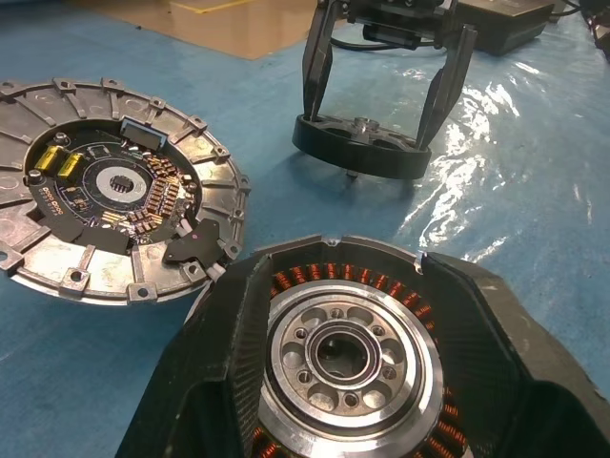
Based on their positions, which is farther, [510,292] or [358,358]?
[358,358]

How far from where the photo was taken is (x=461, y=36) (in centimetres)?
20.0

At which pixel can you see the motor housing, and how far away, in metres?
[349,363], 0.113 metres

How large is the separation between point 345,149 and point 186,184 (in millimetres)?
95

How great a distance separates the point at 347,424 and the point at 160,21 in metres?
0.522

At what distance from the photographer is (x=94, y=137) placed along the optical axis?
0.134 m

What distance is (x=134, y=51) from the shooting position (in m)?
0.380

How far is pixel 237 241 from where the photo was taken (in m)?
0.136

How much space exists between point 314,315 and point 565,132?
31.3cm

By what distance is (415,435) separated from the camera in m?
0.097

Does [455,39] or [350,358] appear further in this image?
[455,39]

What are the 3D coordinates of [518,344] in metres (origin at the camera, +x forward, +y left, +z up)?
(0.063, -0.036, -0.019)

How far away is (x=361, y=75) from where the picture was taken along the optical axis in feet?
1.225

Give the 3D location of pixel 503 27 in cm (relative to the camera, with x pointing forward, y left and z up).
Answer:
(45.2, -23.7, 24.9)

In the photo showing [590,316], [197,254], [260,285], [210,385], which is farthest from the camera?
[590,316]

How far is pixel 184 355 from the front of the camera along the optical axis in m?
0.065

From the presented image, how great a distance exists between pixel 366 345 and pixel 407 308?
21mm

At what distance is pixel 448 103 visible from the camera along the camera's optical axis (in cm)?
20.8
